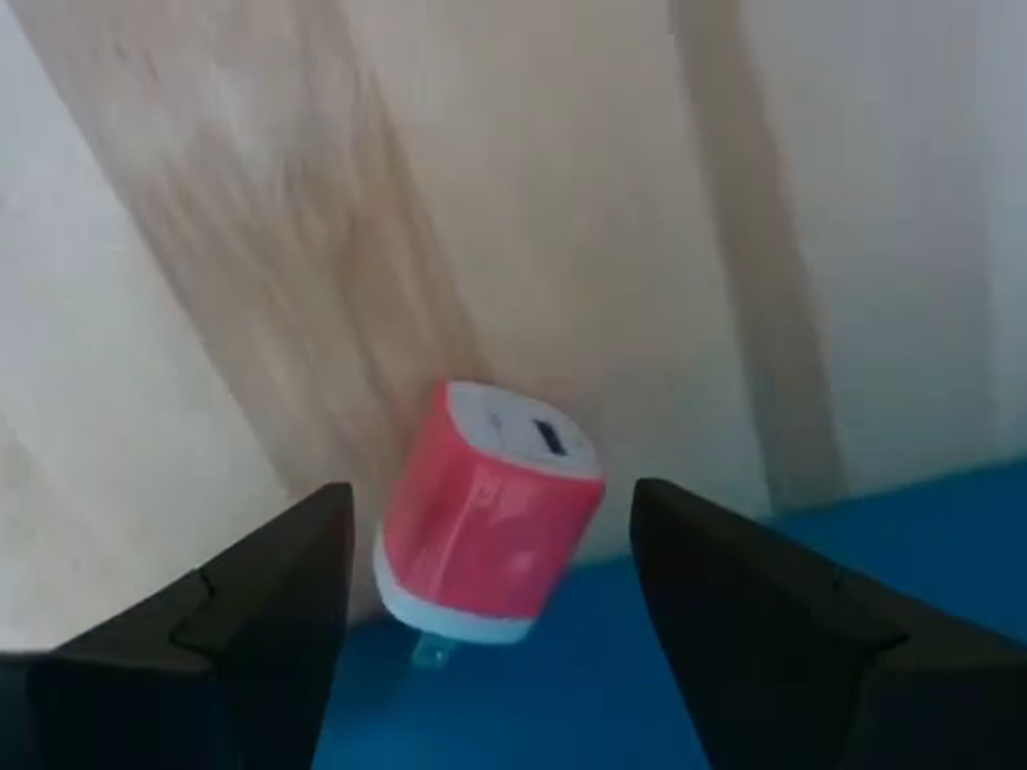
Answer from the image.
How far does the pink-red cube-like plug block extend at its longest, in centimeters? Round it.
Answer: Roughly 4 cm.
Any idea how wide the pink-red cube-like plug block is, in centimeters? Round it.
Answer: Roughly 3 cm.
